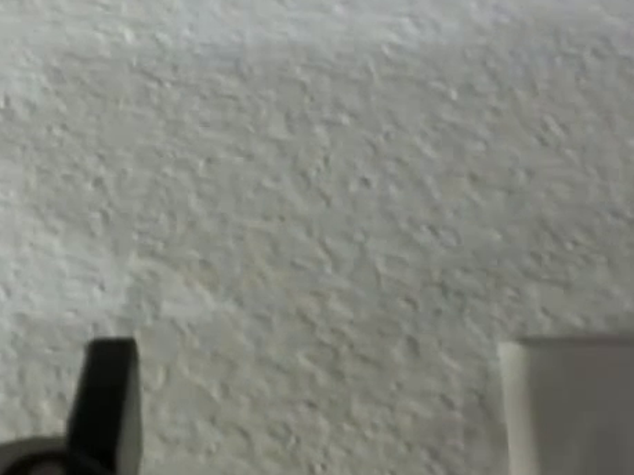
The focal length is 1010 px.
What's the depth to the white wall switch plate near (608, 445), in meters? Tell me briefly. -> Roughly 0.204 meters.
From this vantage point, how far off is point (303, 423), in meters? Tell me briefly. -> Point (303, 423) sits about 0.211 meters away.
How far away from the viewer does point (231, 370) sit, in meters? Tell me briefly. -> 0.219 meters.
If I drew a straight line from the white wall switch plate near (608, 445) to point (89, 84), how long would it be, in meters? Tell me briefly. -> Best guess: 0.166 meters.
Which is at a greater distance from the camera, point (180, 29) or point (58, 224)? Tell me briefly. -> Point (180, 29) is farther.
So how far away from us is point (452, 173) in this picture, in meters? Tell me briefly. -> Somewhere near 0.254 meters.
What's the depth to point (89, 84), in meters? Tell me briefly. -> 0.281 meters.
